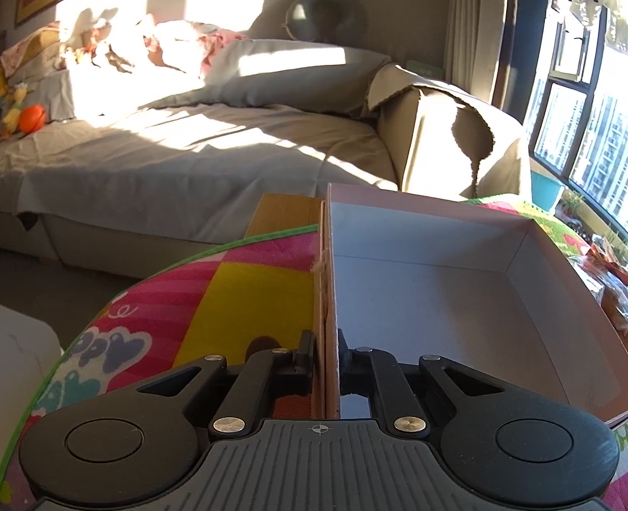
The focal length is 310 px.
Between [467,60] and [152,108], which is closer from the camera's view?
[467,60]

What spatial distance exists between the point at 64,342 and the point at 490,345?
1016mm

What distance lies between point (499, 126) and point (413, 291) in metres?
0.483

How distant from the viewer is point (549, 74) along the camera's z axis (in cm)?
206.8

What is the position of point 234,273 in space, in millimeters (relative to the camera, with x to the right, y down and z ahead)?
(-63, 14, 235)

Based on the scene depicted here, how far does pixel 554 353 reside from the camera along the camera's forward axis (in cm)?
17.3

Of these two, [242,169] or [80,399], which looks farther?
[242,169]

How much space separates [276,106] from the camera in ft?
3.314

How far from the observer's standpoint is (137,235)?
2.340ft

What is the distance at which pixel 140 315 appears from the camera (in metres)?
0.192

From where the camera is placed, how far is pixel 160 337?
0.176 meters

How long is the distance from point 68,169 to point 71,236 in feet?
0.759

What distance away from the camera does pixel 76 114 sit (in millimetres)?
1076

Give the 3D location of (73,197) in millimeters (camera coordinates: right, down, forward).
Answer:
(-672, -165, 654)

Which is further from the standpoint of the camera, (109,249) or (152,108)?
(152,108)

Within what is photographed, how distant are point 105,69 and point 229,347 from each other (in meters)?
1.497

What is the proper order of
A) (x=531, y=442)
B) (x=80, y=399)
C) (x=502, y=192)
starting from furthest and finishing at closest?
(x=502, y=192)
(x=80, y=399)
(x=531, y=442)

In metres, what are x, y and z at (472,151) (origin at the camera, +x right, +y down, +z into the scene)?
(0.326, -0.215, 0.546)

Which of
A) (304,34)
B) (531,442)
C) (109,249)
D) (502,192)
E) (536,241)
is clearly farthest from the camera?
(304,34)

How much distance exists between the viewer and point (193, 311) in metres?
0.198

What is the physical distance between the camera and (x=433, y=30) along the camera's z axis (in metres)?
0.943

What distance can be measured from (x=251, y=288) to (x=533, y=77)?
4.373 feet

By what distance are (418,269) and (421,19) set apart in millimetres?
1251
